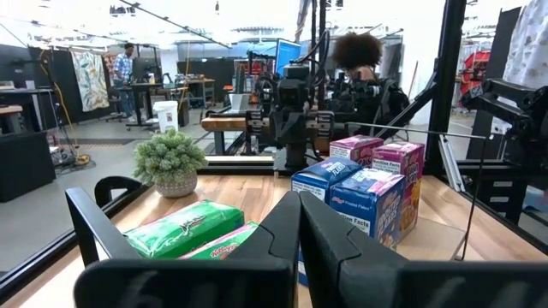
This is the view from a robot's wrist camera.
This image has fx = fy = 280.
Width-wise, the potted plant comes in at 0.14m.
